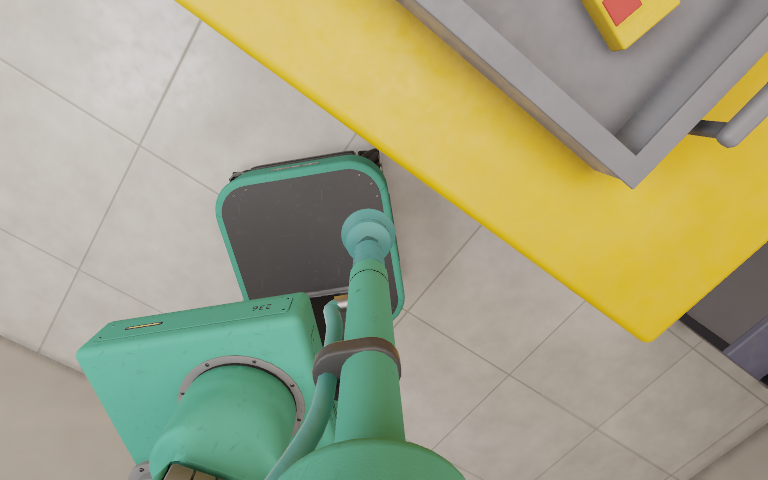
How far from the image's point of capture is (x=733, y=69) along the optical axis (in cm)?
44.8

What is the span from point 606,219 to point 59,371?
77.34 inches

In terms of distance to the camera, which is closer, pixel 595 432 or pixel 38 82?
pixel 38 82

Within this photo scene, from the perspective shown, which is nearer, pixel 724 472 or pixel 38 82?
pixel 38 82

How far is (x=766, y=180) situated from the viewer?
599 mm

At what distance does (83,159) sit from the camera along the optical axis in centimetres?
125.7

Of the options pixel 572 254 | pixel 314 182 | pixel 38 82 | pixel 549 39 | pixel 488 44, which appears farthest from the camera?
pixel 38 82

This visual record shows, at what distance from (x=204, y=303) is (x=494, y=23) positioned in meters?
1.383

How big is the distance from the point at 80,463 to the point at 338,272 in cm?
115.9

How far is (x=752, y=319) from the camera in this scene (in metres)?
1.268

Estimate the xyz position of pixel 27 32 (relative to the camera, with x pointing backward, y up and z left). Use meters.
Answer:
(-1.120, 0.609, 1.047)

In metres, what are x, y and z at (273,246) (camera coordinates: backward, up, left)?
(-1.109, -0.019, 0.321)

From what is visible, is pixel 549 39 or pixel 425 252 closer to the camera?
pixel 549 39

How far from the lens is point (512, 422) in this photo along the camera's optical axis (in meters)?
1.737

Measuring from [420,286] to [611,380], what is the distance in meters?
0.976

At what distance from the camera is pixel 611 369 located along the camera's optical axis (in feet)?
5.385

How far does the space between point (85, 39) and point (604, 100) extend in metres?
1.393

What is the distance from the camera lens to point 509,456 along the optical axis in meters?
1.816

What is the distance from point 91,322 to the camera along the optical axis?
1484 mm

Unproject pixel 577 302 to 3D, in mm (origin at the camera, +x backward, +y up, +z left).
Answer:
(-1513, -248, -767)

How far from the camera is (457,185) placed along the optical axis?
1.930ft

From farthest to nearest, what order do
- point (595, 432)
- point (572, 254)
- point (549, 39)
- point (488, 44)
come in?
point (595, 432) > point (572, 254) > point (549, 39) > point (488, 44)

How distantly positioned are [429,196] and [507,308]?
0.566 m
